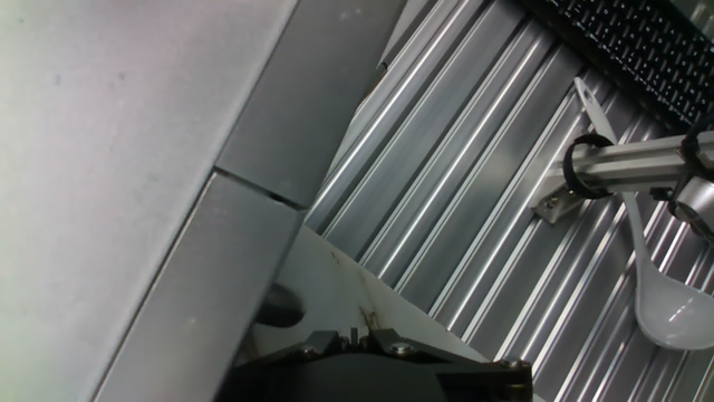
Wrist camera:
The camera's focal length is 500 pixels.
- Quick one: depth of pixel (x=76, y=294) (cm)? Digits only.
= 10.4
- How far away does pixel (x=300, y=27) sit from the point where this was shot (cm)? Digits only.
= 12.3
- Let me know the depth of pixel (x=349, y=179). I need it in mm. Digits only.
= 413
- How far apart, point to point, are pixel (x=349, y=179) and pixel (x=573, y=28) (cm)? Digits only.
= 26.3
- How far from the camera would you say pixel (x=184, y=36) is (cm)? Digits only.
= 11.4
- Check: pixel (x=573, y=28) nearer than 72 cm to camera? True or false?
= True
